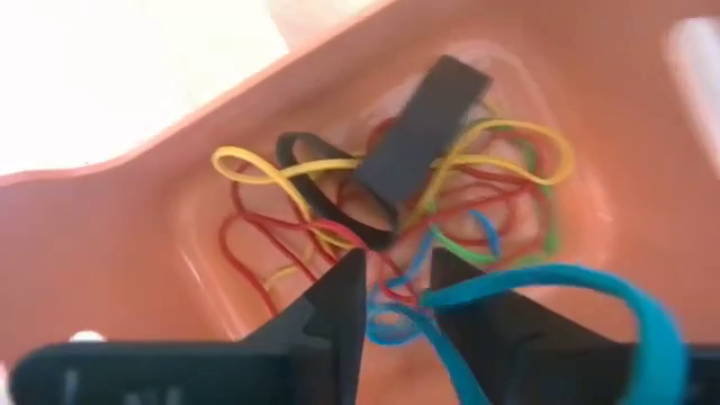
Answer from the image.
Are my fingertips within 20cm of the shallow rectangular orange bin seen at (116, 269)?
Yes.

